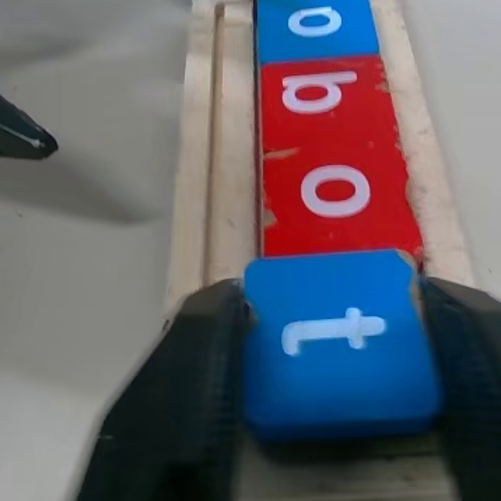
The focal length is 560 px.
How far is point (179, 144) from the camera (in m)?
0.13
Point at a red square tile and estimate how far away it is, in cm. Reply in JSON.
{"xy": [333, 198], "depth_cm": 11.3}
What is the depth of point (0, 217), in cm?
13.2
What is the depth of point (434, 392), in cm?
8.1
